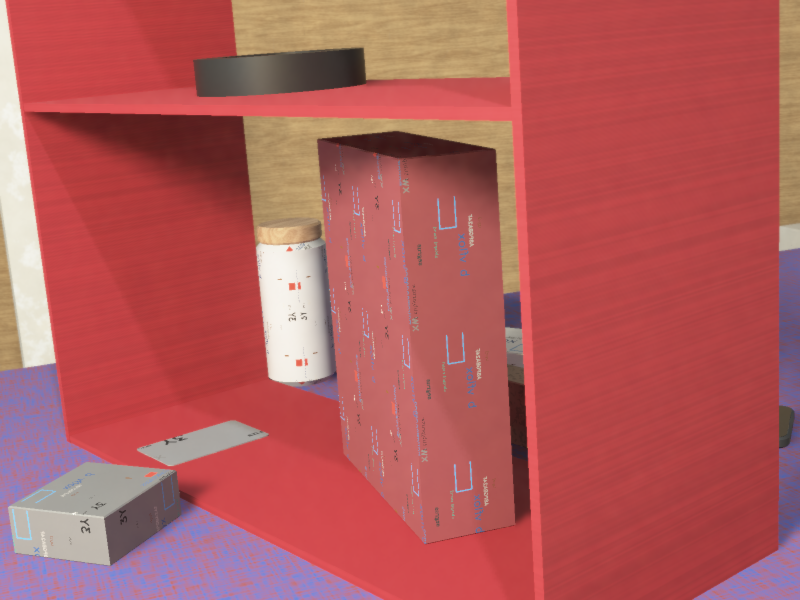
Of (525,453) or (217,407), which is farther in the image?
(217,407)

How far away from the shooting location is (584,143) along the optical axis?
0.52 metres

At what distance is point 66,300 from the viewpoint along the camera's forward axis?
36.40 inches

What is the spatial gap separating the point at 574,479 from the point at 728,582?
149mm

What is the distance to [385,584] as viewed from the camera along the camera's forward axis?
0.65m

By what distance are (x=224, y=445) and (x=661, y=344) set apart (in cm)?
41.5

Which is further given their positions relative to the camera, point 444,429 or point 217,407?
point 217,407

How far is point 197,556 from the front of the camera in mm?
718

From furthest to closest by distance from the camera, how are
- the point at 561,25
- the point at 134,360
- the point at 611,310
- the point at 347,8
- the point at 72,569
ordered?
1. the point at 347,8
2. the point at 134,360
3. the point at 72,569
4. the point at 611,310
5. the point at 561,25

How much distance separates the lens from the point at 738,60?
589mm

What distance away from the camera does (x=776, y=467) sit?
0.66 m

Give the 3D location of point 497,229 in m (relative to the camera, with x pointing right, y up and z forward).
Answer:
(0.055, 0.040, 0.674)

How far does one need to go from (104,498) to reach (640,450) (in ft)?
1.12

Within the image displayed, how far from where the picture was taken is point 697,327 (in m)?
0.59

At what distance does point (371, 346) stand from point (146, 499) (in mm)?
170

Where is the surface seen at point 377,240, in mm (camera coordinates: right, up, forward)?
(-13, 35, 704)

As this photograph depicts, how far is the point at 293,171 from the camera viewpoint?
395.6 centimetres

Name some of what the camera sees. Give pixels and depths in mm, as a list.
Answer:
- jar (295,301): 1026 mm
- box (420,326): 670 mm
